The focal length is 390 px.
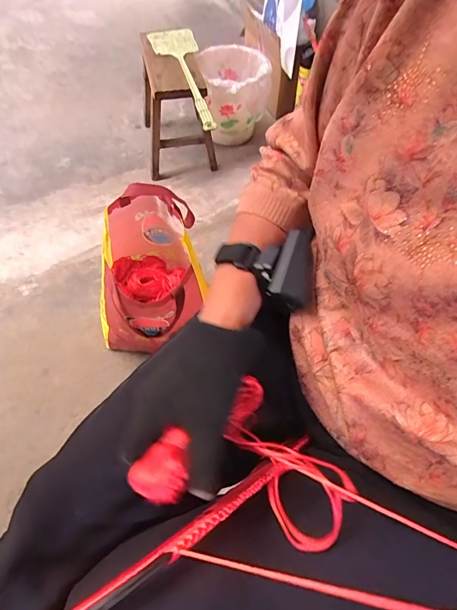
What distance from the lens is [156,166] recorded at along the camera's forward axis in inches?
45.45

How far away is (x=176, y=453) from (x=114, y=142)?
47.30 inches

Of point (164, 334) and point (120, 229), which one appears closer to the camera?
point (164, 334)

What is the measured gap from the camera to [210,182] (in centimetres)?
116.7

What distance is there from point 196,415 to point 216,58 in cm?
113.3

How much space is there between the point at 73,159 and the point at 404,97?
1.169m

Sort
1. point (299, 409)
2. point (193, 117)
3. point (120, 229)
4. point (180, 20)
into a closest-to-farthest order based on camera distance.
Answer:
point (299, 409), point (120, 229), point (193, 117), point (180, 20)

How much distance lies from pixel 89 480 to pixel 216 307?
0.195 m

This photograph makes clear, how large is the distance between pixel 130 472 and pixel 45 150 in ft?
3.970

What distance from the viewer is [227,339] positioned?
31.0cm

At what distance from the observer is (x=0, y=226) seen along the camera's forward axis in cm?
110.1

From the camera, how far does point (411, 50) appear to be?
0.696 feet

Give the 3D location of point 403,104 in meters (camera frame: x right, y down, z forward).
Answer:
(0.099, -0.114, 0.220)

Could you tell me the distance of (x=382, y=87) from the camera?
0.228 meters

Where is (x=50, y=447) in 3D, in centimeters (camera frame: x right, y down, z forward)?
(-38.6, 31.0, 83.8)

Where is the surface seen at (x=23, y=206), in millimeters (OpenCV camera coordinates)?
(-611, -295, 1152)

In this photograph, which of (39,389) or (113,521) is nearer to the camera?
(113,521)

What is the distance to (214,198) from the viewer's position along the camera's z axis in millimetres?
1141

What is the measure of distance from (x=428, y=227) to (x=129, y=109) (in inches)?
52.56

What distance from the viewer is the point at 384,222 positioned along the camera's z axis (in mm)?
240

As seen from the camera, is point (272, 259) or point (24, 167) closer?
point (272, 259)

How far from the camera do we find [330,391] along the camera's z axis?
0.312 meters

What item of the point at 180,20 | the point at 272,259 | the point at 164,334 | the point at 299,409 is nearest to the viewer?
the point at 272,259
